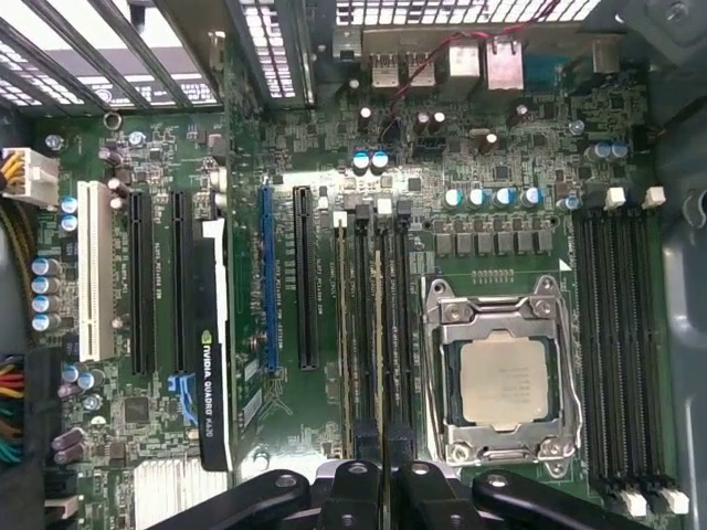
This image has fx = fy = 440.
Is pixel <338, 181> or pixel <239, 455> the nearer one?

pixel <239, 455>

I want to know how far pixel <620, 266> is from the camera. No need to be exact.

0.22 m

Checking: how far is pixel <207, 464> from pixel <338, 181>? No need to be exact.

0.14 m

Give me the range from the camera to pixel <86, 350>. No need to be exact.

0.20 m

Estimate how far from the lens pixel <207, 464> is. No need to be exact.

0.15 m

